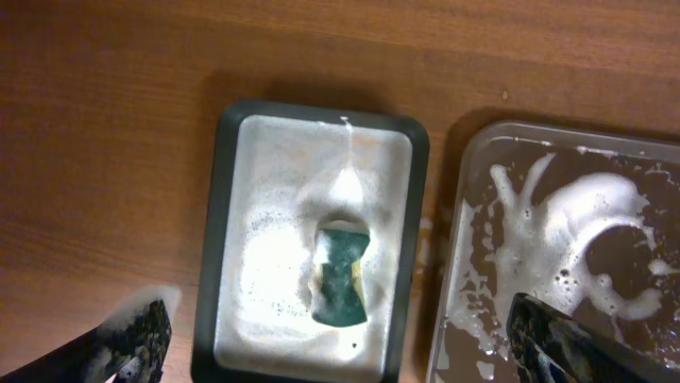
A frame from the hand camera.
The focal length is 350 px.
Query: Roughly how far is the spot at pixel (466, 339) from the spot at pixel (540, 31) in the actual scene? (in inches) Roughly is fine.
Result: Approximately 12 inches.
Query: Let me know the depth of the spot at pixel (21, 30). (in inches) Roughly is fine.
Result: Close to 14 inches.
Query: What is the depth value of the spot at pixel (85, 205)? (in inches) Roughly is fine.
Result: It's about 14 inches away.
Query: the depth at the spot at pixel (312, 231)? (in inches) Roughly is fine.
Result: I'd say 13 inches.
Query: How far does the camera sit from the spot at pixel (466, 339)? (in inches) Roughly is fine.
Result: Roughly 13 inches from the viewpoint.
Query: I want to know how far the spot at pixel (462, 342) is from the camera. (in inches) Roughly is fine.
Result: Approximately 13 inches.
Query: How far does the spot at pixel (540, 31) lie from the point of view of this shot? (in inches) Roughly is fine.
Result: Looks like 13 inches.
